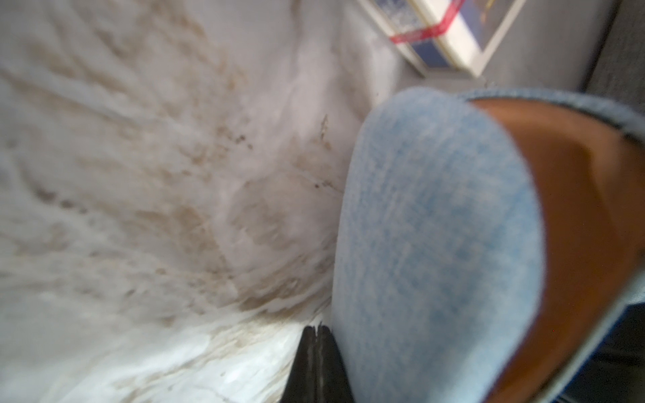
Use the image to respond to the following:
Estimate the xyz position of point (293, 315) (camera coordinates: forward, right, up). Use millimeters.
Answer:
(90, -10, -39)

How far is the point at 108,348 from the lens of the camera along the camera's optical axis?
0.218ft

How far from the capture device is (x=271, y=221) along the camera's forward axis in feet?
0.228

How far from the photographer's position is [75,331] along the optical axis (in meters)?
0.061

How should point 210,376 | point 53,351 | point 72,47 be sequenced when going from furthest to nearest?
point 210,376
point 53,351
point 72,47

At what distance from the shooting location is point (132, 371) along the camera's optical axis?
0.073 meters

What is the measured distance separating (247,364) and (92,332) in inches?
2.06

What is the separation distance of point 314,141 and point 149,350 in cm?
8.0

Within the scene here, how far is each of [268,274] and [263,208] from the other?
23 millimetres

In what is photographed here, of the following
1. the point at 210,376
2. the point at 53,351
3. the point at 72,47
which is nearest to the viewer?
the point at 72,47

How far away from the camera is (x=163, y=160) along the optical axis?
5.2 cm

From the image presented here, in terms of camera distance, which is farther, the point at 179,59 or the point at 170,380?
the point at 170,380

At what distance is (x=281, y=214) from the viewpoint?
0.069 metres

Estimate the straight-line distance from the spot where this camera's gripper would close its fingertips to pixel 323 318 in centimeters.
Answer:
0.7

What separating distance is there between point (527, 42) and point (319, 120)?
77 millimetres

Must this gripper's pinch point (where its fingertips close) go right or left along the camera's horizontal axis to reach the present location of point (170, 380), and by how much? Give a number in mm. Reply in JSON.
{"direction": "left", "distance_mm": 53}

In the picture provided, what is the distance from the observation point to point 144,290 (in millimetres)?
63

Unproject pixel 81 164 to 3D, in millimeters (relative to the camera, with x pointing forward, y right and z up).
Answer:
(47, -49, 9)

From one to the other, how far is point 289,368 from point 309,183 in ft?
0.279

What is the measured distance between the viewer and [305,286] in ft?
0.279

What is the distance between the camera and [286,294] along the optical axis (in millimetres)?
83

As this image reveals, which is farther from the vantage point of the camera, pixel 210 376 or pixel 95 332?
pixel 210 376

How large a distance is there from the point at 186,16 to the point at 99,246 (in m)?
0.052

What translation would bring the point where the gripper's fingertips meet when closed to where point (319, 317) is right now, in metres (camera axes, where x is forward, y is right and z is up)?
(0.001, 0.000, 0.007)

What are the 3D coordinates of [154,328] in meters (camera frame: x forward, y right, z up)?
(0.069, -0.051, -0.034)
